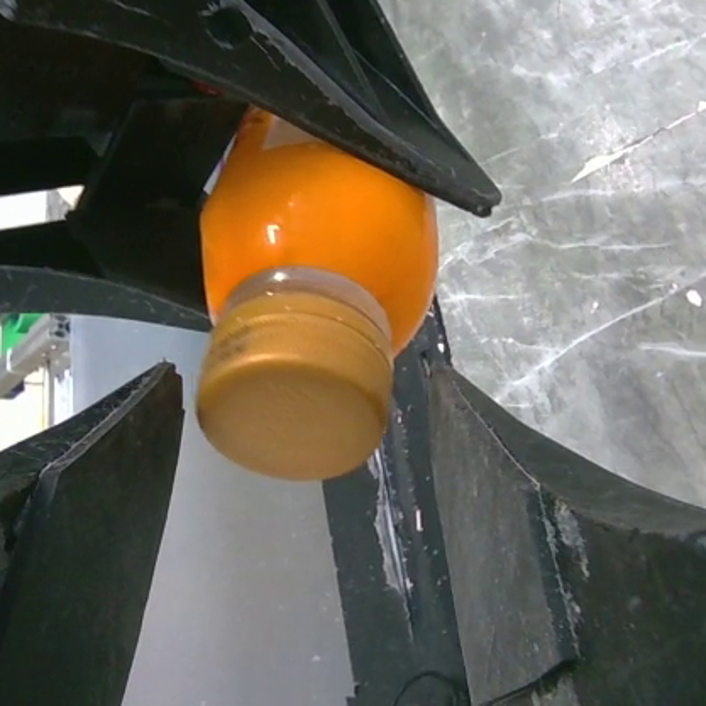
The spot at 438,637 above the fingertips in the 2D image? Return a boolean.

False

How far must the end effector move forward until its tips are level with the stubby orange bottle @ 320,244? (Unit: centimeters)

2.0 centimeters

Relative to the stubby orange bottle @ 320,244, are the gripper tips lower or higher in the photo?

Lower

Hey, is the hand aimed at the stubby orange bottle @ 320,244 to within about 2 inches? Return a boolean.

True

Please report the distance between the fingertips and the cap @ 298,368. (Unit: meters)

0.026 meters

